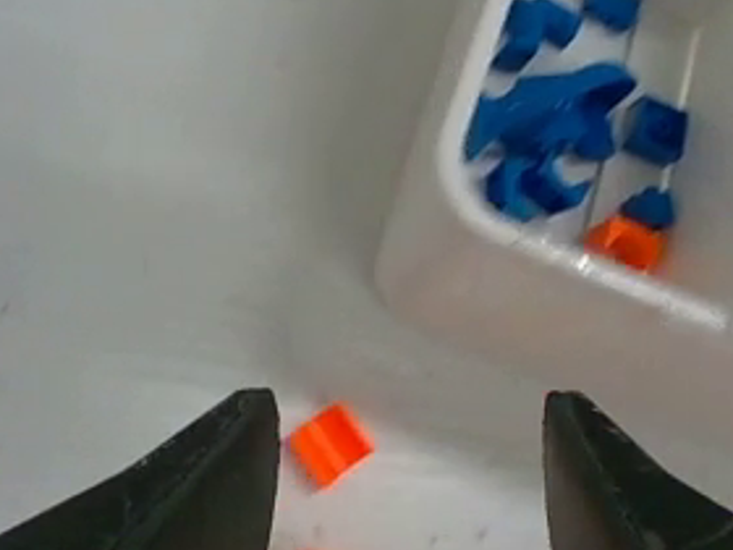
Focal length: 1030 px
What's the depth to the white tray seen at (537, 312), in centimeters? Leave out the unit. 23
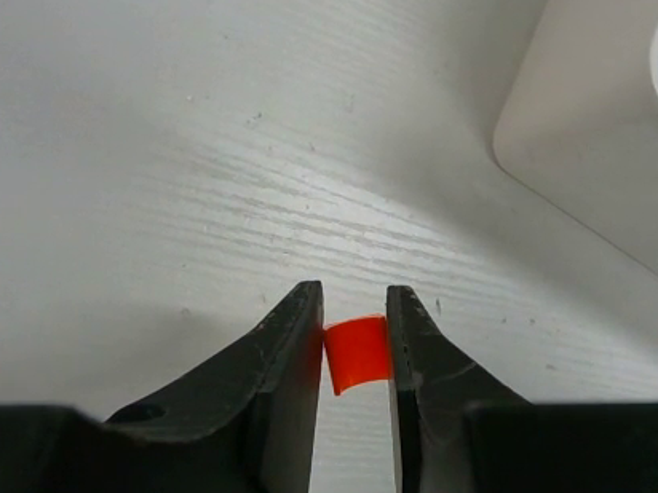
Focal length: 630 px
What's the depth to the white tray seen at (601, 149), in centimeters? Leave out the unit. 19
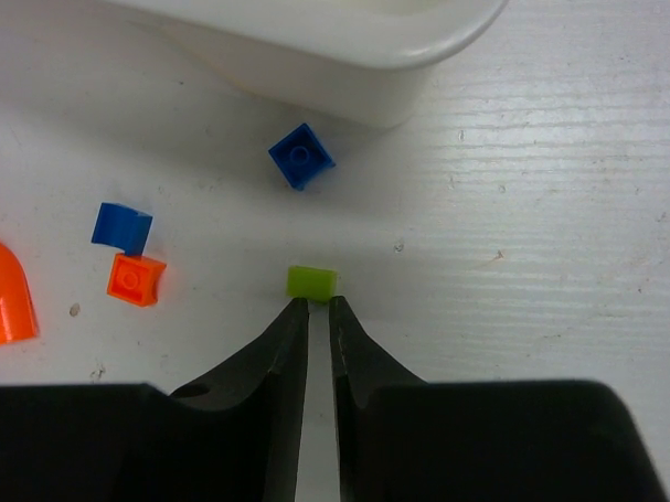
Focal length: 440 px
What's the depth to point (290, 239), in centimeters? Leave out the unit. 15
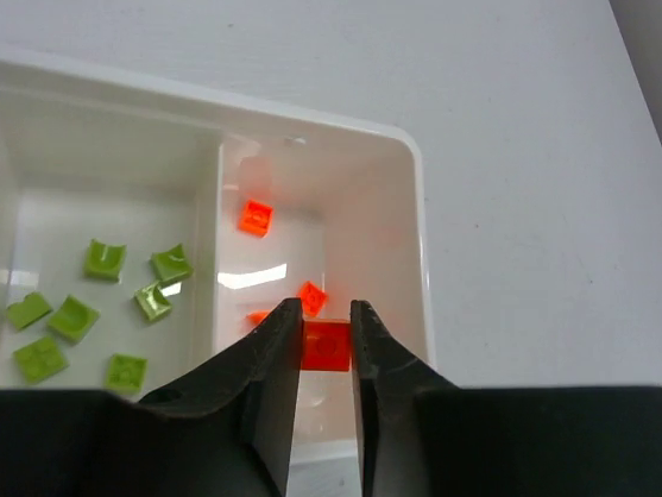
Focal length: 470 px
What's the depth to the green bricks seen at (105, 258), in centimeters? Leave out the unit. 23
